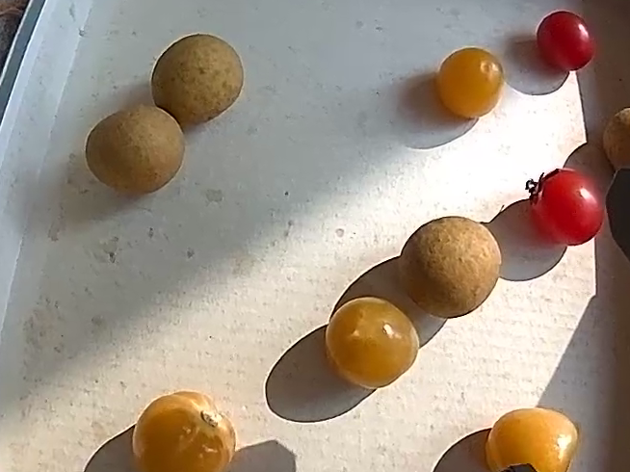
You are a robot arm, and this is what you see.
Question: how wide the round tan fruit at pixel <133, 153> is? Reply in plain English.
Answer: I'd put it at 1.0 inches.

Question: Please determine how far apart the red tomato at pixel <566, 45> and the white tray at pixel <85, 301> are. Reply in plain English.
Answer: The distance is about 6.7 inches.

